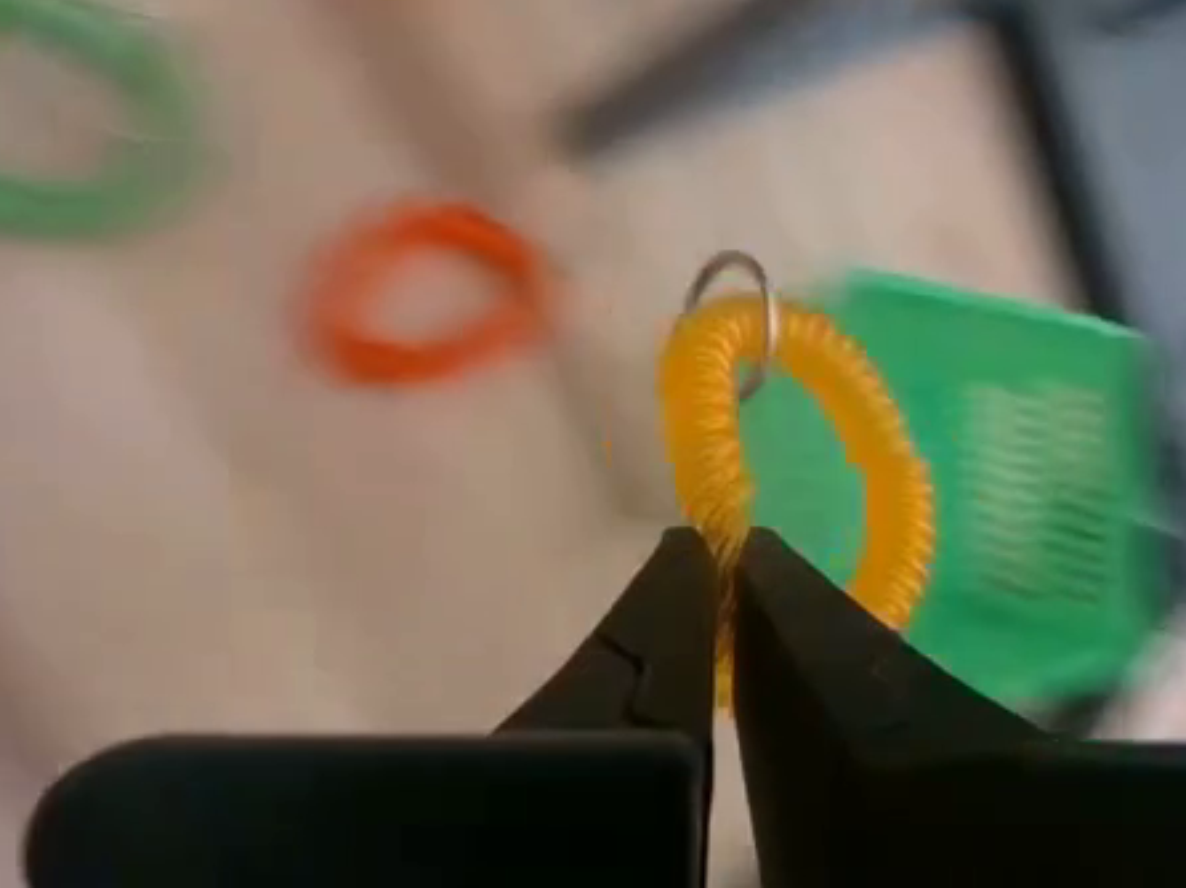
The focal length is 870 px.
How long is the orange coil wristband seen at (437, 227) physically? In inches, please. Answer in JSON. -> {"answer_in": 2.2}
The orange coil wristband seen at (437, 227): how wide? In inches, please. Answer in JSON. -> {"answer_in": 1.6}
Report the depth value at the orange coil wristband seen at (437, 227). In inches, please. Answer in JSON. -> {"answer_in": 8.2}
